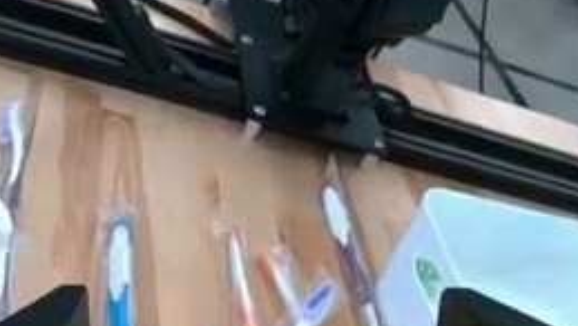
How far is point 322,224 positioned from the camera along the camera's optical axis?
1.740 feet

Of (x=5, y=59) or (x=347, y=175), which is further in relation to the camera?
(x=347, y=175)

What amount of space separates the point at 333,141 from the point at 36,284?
0.287 m

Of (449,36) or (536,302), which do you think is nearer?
(536,302)

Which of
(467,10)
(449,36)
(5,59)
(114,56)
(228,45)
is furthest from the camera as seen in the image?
(467,10)

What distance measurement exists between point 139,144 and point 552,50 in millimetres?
3810

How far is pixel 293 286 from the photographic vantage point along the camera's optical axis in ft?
1.500

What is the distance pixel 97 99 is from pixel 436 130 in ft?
1.060

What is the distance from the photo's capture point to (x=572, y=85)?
3.696m

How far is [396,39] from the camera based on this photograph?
552 millimetres

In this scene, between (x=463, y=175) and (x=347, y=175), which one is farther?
(x=463, y=175)

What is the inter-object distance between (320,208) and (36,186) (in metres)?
0.210

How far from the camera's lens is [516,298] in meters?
0.555

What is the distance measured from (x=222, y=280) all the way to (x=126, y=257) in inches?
2.50

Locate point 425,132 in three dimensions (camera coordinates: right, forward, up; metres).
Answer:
(0.122, 0.689, 0.027)

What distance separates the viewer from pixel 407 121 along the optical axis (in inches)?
26.56

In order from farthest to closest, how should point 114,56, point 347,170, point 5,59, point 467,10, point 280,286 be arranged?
point 467,10, point 347,170, point 114,56, point 5,59, point 280,286

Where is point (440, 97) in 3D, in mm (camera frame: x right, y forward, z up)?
(152, 769, 67)

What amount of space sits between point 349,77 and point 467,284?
182mm

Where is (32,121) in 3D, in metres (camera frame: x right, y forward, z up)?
(-0.176, 0.479, 0.028)

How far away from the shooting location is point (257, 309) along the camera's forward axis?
43.3 centimetres

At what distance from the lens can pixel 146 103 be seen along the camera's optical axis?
0.552 meters

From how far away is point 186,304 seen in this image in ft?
1.367
